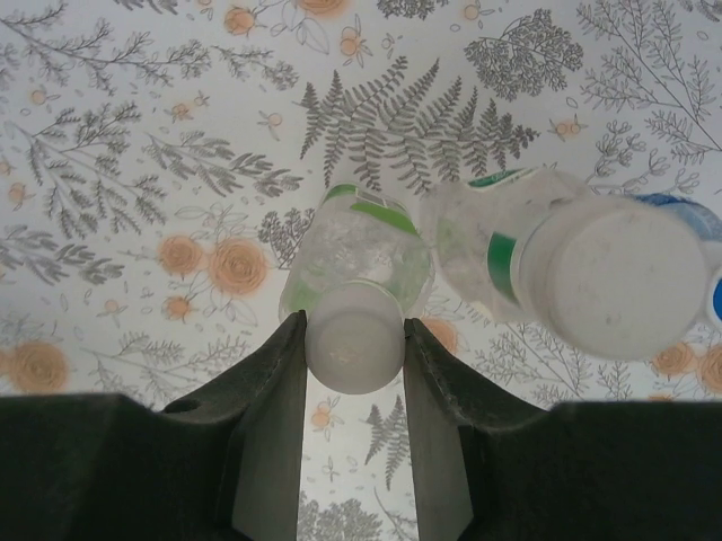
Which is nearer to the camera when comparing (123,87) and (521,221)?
(521,221)

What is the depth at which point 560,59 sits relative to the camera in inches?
11.29

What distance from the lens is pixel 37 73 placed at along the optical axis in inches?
11.57

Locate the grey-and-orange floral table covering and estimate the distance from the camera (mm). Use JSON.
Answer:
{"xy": [135, 170], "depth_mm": 303}

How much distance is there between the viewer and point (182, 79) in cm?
29.3

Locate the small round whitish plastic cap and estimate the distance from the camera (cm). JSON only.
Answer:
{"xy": [357, 352], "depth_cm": 13.7}

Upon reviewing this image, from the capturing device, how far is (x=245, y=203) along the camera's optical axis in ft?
1.003

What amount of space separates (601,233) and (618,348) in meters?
0.029

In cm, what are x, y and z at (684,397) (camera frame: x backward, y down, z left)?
(-32.4, 9.5, -23.6)

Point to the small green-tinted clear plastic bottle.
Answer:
[359,255]

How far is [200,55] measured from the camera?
0.290 metres

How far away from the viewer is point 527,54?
0.940 feet

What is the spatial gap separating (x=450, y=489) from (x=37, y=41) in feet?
1.206

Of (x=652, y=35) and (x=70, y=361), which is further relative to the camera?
(x=70, y=361)

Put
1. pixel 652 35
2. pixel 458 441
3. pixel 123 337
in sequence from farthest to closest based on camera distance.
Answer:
1. pixel 123 337
2. pixel 652 35
3. pixel 458 441

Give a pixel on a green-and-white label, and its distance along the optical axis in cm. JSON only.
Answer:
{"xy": [502, 263], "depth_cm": 14.6}

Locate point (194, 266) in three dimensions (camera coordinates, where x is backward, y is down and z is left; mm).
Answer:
(-314, -2, 119)

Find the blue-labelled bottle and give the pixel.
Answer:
[680,206]

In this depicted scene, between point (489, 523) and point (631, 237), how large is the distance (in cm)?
7.5

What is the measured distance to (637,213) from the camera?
0.338 feet

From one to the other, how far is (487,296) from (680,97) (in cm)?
23.1

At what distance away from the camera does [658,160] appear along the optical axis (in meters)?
0.296
